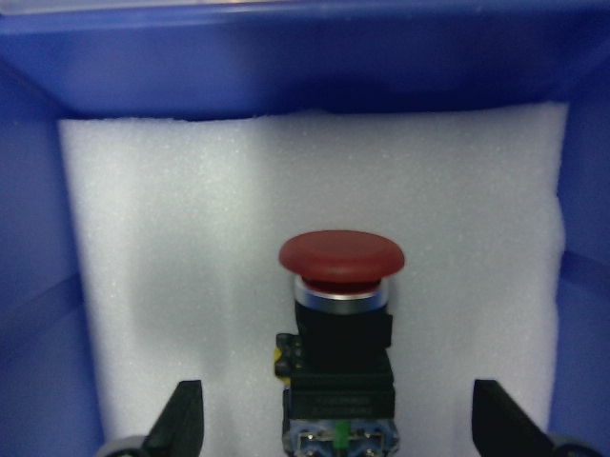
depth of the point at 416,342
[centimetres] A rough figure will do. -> ~17cm
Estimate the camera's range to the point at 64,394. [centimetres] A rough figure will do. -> ~15cm
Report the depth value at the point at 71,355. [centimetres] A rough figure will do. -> ~15cm
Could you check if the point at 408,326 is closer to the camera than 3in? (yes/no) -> No
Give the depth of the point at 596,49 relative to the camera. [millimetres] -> ~128mm
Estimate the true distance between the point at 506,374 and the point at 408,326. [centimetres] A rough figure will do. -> ~4cm
